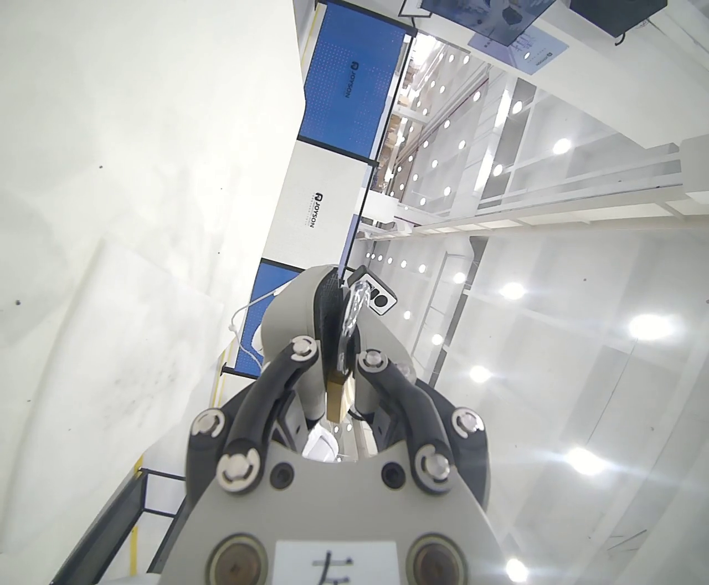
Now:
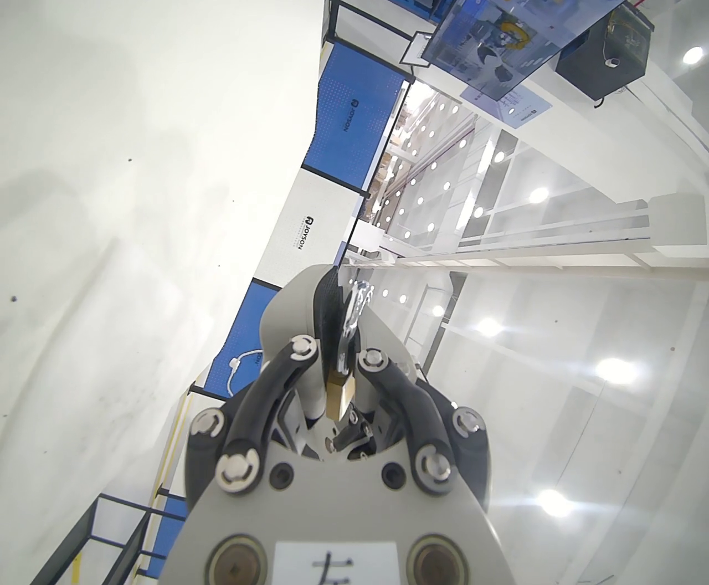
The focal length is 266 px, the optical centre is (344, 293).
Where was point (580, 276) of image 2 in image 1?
[609, 230]
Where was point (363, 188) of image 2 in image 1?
[371, 157]
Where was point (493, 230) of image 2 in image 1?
[514, 188]
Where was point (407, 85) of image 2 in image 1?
[409, 38]
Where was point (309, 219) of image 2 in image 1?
[318, 195]
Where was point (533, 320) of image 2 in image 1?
[560, 280]
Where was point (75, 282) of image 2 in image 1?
[70, 282]
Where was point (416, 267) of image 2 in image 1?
[434, 235]
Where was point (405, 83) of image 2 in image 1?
[407, 37]
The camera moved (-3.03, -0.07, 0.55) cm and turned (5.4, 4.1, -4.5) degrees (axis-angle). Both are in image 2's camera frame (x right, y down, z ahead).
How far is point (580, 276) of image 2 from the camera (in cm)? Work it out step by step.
In image 1: (609, 230)
Lens distortion: too large to triangulate
Depth by eye ≈ 608.7 cm
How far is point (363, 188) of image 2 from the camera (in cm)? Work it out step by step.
In image 1: (371, 157)
Lens distortion: small
With the camera's turn undone = (371, 157) rotated by (-5.4, -4.1, 4.5) degrees = (360, 190)
Parallax in x = 360 − 363 = -3 px, too small to triangulate
Depth by eye ≈ 311.9 cm
